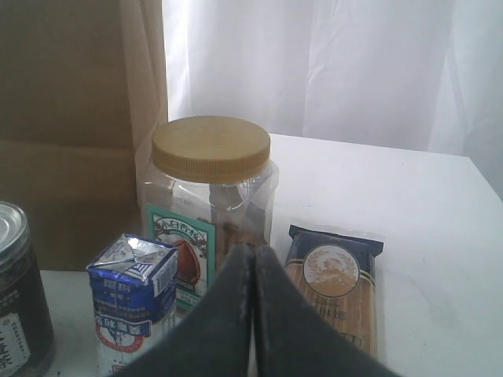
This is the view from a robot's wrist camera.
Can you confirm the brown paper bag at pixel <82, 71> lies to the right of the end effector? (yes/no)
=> no
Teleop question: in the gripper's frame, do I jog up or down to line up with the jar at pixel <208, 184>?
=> You'd move down.
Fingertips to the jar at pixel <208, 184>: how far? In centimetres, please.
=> Approximately 16.1 centimetres.
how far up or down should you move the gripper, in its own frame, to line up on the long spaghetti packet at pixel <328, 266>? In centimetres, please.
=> You'd move 14.3 centimetres down.
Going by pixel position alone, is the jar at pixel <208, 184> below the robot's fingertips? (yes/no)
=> No.
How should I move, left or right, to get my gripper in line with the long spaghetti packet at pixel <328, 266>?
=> Looks like right.
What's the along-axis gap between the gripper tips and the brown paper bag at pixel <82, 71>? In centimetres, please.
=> 19.6 centimetres in the pointing direction.
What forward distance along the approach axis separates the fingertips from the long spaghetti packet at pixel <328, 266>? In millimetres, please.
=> 216 millimetres forward.
